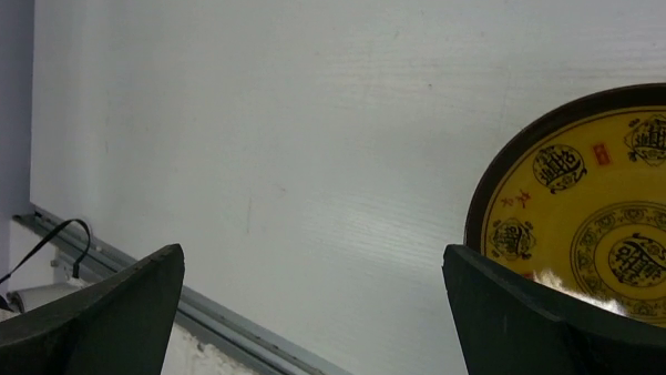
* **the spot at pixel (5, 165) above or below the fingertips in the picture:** Above.
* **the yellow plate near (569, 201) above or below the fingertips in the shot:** Above.
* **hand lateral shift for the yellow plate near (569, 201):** 13 cm to the right.
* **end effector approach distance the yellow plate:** 5 cm.
